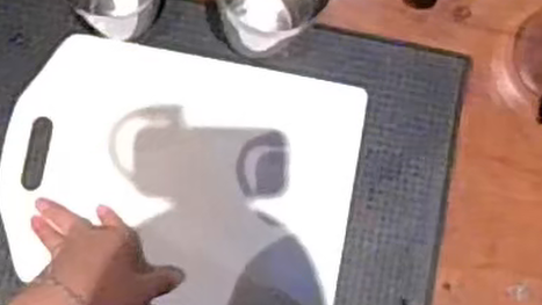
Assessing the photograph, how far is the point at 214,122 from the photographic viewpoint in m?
0.71

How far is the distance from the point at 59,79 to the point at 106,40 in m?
0.05

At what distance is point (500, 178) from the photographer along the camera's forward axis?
0.75m

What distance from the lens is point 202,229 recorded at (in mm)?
699

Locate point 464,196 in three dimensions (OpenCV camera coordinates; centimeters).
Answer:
(16.9, 3.9, 73.4)

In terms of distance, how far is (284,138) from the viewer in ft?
2.34

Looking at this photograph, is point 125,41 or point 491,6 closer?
point 125,41

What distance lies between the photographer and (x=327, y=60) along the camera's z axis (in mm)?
731

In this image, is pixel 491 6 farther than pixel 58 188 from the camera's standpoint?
Yes

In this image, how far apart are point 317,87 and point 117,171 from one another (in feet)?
0.60

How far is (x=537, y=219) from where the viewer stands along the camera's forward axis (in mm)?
751

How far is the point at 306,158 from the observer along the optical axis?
712 mm

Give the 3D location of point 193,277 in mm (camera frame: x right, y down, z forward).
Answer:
(-64, 104, 695)

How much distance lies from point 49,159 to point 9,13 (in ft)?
0.44

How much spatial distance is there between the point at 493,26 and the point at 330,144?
208mm

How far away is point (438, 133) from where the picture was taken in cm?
73.6

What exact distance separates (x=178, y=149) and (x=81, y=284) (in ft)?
0.59

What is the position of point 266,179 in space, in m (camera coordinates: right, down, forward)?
(-0.004, 0.023, 0.708)

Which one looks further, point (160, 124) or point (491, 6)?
point (491, 6)

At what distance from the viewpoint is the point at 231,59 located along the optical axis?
2.412 feet

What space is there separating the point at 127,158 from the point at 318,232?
17.2 centimetres
